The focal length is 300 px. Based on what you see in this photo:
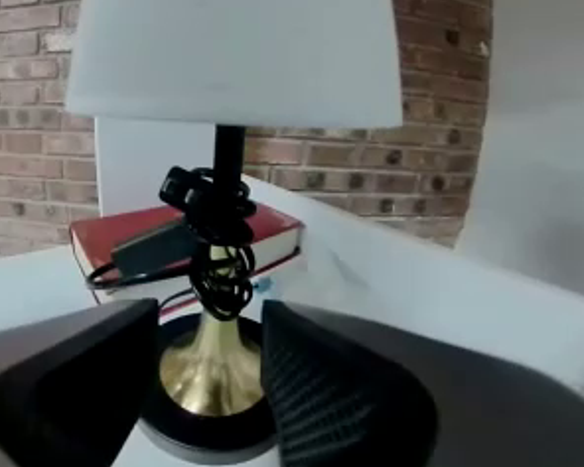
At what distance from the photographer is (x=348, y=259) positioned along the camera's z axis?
383 mm

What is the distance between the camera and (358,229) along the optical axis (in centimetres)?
36.8

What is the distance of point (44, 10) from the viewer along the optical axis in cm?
36.6

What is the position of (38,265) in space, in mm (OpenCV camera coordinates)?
(-316, 58, 301)

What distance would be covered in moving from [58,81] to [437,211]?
3.151ft

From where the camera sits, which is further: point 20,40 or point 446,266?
point 20,40

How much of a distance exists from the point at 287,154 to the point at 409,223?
36.8 centimetres

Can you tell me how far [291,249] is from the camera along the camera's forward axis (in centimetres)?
42.7

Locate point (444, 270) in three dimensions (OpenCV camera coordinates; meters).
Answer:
(0.156, 0.042, 0.310)

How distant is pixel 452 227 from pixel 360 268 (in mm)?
566

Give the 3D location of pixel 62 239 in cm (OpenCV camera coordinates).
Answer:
(-55.9, 4.1, 60.9)

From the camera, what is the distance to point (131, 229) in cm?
33.1

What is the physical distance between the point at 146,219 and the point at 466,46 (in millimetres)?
780

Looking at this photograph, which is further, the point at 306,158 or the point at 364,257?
the point at 306,158

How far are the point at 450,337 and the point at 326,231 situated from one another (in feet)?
0.615

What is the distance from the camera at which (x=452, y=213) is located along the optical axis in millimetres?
790

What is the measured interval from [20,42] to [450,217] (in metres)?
1.142

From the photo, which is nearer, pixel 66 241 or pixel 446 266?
pixel 446 266

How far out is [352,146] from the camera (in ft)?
2.132

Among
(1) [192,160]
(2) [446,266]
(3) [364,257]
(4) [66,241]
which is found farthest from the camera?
(4) [66,241]

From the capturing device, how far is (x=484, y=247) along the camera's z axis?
0.751m

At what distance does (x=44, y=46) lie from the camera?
15.85 inches

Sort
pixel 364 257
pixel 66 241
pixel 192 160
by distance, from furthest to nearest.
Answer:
1. pixel 66 241
2. pixel 192 160
3. pixel 364 257
